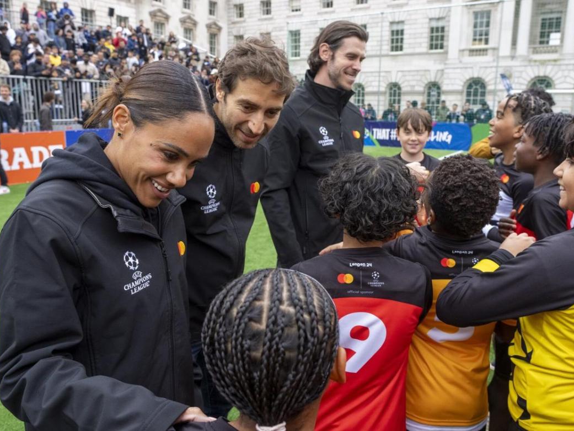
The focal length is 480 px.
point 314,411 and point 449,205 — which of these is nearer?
point 314,411

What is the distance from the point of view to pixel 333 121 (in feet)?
11.5

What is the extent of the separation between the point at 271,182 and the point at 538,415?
2.05 m

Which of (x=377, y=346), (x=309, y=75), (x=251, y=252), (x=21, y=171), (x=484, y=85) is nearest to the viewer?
(x=377, y=346)

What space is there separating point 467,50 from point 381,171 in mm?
34979

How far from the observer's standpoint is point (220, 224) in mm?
2381

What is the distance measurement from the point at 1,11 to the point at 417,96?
25.4 m

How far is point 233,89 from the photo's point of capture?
2.32 m

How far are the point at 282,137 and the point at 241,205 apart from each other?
909 millimetres

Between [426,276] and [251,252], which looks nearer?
[426,276]

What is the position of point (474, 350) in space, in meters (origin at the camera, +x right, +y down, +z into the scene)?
(0.81, 0.58, 2.03)

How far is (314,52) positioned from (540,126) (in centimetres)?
162

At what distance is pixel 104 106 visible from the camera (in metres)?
1.71

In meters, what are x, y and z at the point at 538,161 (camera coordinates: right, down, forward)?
(1.61, -0.34, 3.02)

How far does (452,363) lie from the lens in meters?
1.99

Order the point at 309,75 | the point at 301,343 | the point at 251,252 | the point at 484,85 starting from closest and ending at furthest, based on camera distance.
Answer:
the point at 301,343, the point at 309,75, the point at 251,252, the point at 484,85

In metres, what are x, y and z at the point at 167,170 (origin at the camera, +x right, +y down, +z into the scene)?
(-0.39, -0.15, 1.56)

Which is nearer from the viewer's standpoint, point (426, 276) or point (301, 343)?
point (301, 343)

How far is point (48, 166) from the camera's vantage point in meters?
1.49

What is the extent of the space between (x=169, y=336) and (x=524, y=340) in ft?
4.37

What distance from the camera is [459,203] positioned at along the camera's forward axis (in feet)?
6.53

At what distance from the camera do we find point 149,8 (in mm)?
37619

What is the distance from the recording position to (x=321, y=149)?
3334 millimetres
